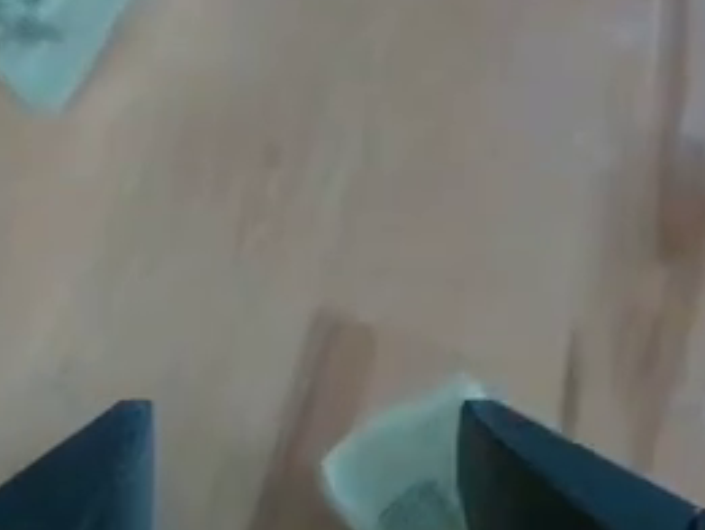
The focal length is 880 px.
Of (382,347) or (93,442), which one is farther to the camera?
(382,347)

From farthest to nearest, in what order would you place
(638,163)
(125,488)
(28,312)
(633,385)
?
(638,163) > (633,385) > (28,312) > (125,488)

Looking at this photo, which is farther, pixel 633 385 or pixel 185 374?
pixel 633 385

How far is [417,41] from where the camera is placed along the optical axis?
0.178 meters

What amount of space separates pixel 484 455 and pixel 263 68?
0.297ft

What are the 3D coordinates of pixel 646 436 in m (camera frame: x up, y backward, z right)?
(-0.028, -0.150, 0.048)

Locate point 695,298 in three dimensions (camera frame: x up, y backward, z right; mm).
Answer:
(-6, -166, 61)

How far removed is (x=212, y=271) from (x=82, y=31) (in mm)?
50

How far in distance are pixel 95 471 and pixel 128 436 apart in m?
0.010

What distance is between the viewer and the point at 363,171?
0.524 ft

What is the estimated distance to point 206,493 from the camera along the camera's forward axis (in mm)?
126

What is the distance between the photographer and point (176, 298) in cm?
13.9

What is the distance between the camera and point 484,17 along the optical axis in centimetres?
18.6

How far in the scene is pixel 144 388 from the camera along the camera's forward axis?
13.1cm

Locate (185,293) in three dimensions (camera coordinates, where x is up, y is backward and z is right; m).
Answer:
(-0.005, -0.140, -0.027)

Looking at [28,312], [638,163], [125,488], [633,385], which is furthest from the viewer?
[638,163]

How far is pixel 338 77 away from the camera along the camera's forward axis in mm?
168

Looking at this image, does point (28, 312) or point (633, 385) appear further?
point (633, 385)

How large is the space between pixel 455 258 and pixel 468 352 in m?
0.018

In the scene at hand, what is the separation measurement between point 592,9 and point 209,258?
10.4cm

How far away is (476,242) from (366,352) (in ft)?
0.101

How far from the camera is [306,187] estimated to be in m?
0.155

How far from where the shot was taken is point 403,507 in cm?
12.6
